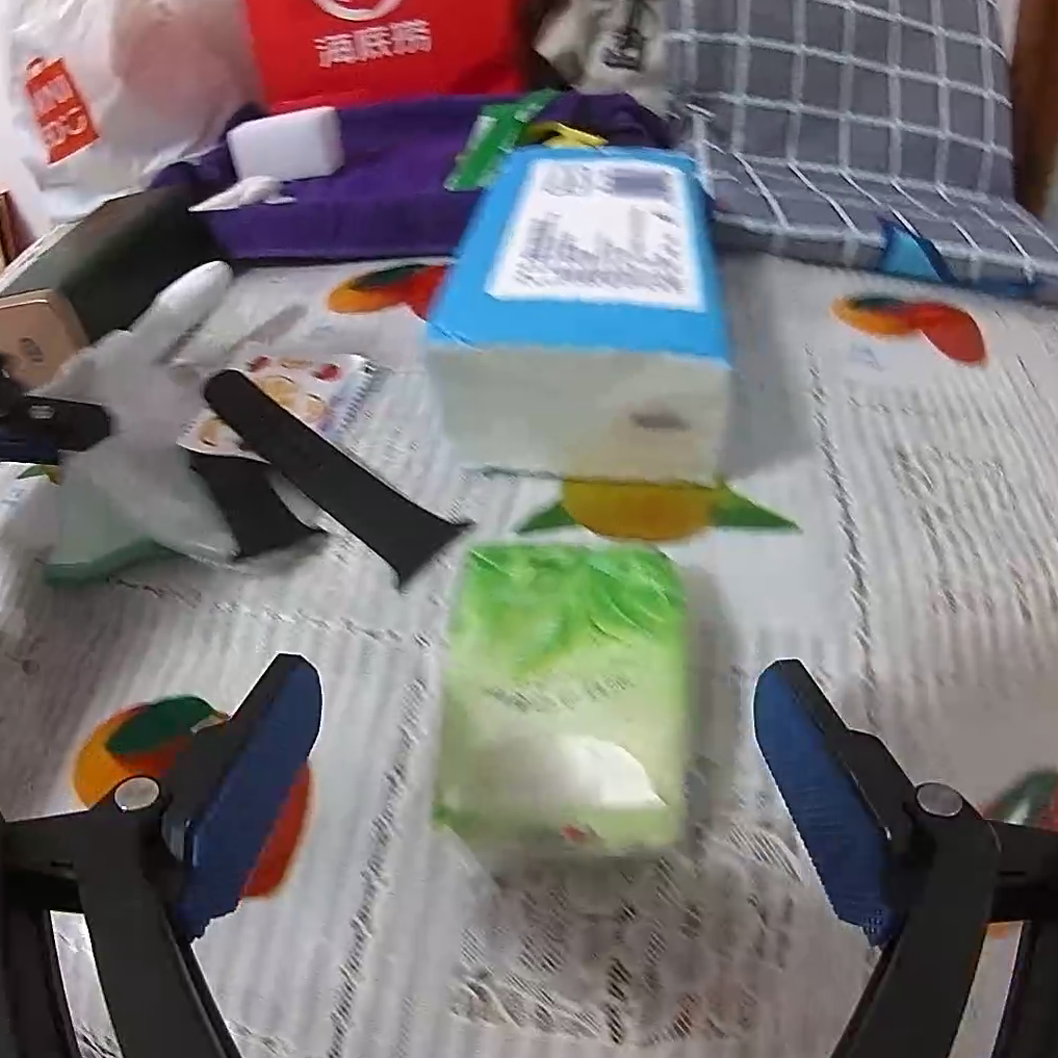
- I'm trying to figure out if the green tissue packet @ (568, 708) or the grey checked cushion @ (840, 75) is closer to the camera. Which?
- The green tissue packet.
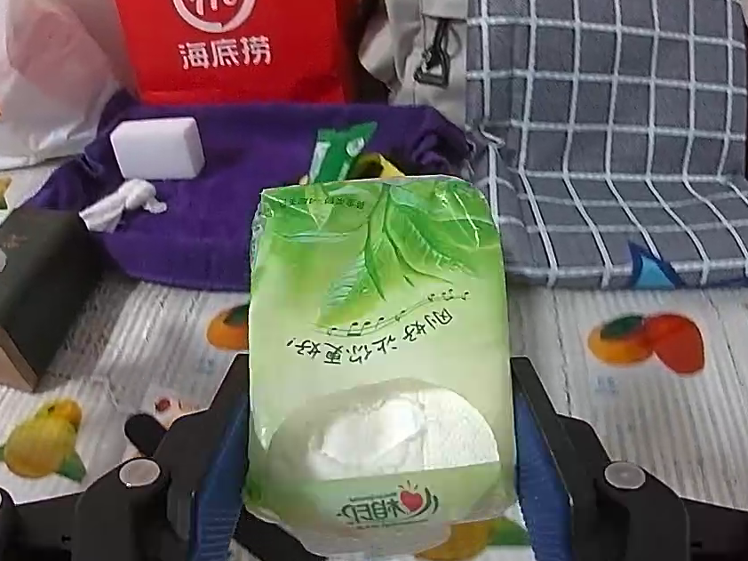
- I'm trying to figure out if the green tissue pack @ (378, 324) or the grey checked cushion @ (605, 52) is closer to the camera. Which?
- The green tissue pack.
